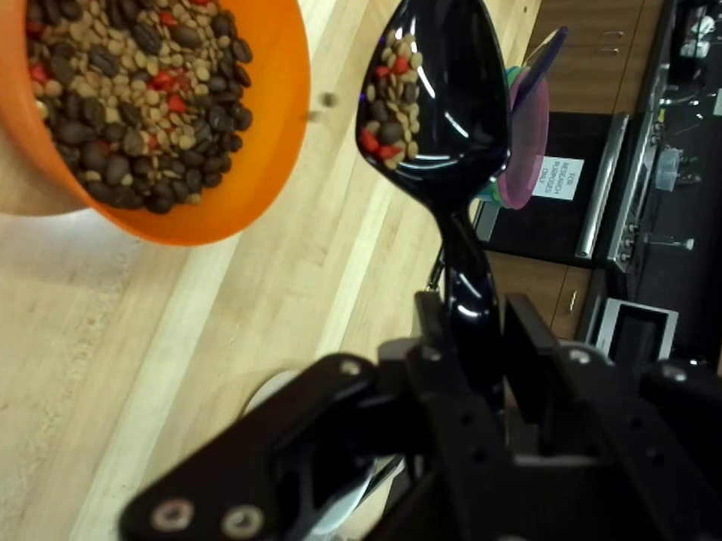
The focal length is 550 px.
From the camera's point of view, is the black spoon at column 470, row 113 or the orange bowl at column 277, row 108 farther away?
The orange bowl is farther.

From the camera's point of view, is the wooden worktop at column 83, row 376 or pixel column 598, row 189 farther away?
Pixel column 598, row 189 is farther.

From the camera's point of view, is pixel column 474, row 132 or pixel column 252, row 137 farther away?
Pixel column 252, row 137 is farther.

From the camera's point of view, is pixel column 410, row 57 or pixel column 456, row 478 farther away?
Pixel column 410, row 57 is farther.

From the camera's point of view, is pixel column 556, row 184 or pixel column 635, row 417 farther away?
Pixel column 556, row 184 is farther.

